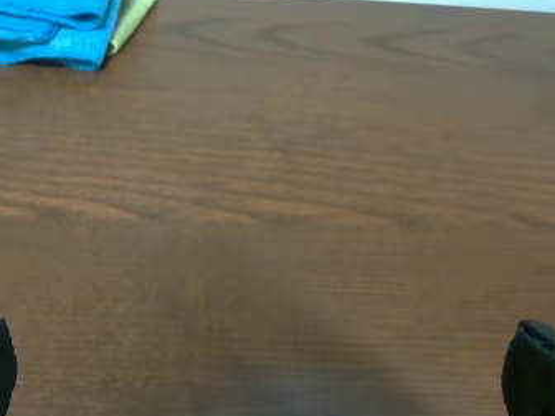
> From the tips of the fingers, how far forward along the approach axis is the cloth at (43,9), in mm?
370 millimeters
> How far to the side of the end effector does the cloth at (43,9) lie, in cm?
Left: 17.1 centimeters
